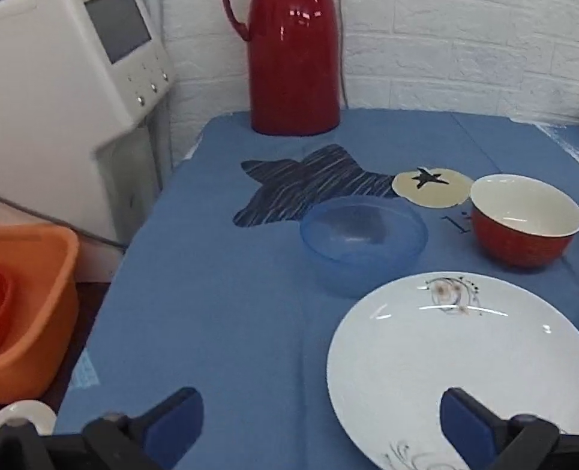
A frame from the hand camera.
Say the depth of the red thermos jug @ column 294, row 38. approximately 22.7 in
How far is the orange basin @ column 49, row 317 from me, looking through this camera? approximately 18.0 in
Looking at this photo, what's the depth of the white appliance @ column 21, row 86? approximately 18.8 in
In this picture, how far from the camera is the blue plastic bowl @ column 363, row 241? approximately 15.9 in
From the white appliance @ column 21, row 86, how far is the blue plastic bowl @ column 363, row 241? approximately 18.4 in
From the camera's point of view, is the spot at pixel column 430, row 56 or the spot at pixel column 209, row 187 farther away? the spot at pixel column 430, row 56
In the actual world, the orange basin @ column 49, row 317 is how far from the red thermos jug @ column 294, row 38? approximately 18.5 in
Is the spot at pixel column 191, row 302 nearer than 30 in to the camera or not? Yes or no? yes
